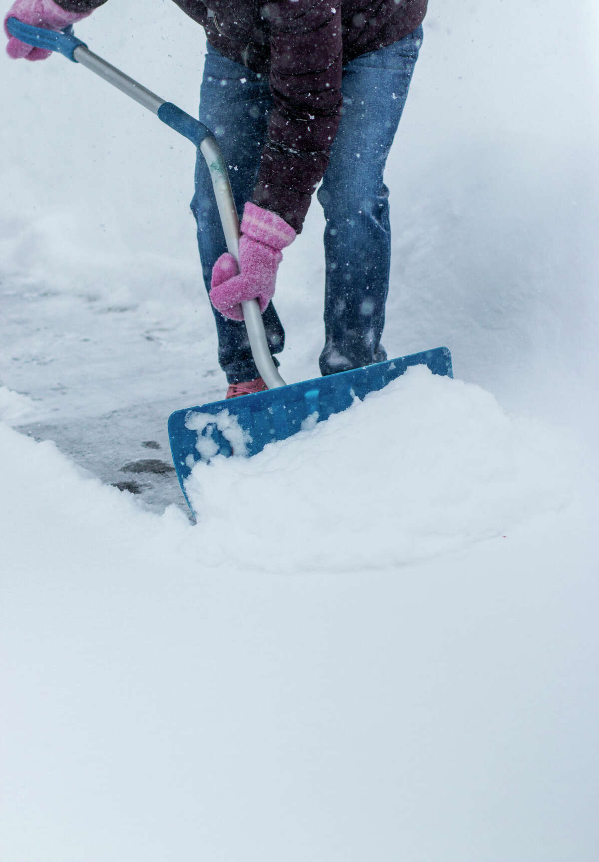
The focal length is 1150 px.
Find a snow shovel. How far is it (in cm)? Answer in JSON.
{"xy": [279, 398], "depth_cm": 227.1}
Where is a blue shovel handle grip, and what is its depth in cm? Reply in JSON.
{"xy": [46, 38], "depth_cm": 264.3}
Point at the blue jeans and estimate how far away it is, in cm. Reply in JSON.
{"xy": [336, 197], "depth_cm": 245.8}
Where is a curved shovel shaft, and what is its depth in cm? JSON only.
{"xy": [187, 132], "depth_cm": 240.9}
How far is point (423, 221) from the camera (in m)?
3.535
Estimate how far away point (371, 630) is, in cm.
190.0
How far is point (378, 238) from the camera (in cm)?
249.1
